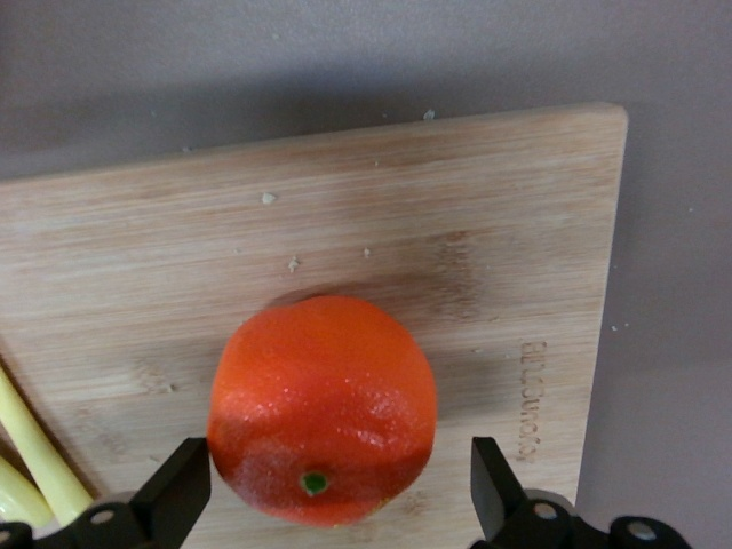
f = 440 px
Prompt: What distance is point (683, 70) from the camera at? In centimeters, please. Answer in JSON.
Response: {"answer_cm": 14.2}

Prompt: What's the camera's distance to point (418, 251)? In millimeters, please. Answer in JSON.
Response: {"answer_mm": 154}

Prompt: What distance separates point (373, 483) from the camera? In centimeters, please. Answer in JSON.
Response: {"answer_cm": 12.6}

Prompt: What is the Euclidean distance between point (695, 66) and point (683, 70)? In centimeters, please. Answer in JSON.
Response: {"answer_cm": 0.4}

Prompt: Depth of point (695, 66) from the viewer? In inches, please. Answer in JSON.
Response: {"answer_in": 5.6}

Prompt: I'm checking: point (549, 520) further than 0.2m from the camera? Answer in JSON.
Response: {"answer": false}

